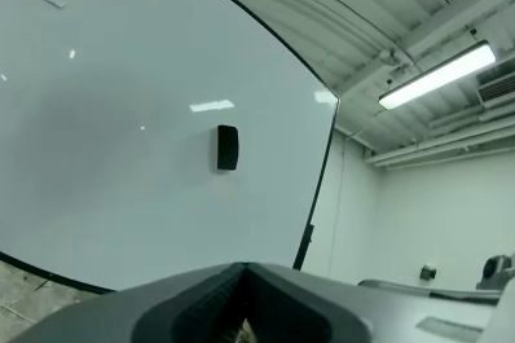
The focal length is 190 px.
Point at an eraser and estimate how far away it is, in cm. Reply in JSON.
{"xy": [227, 148], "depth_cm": 45.4}
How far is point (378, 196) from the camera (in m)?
2.83
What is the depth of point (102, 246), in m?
0.32
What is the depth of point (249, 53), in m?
0.52
